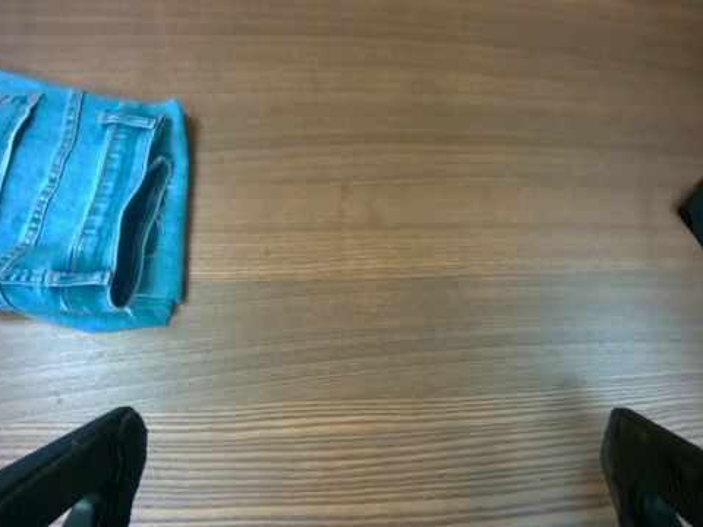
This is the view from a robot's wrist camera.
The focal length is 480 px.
Question: depth from camera for the point at <135, 398>
Answer: Roughly 435 millimeters.

Question: Give an estimate of the distance between the point at <522, 498> and the point at <588, 215>.
Answer: Roughly 318 millimeters.

Question: Could you figure out which of the point at <626, 482> and the point at <221, 315> is farther away?
Answer: The point at <221, 315>.

Question: In terms of depth, which comes first from the camera: the point at <522, 498> or the point at <602, 227>?
Answer: The point at <522, 498>.

Question: what is distance of the point at <588, 215> to the camera
Answer: Roughly 539 millimeters.

Question: How far off is the point at <495, 369> from whoever took this picture?
Answer: Roughly 483 millimeters.

Question: What's the as-the-crow-flies distance from the point at <602, 227> to the point at <221, 315>?
Answer: Roughly 434 millimeters.

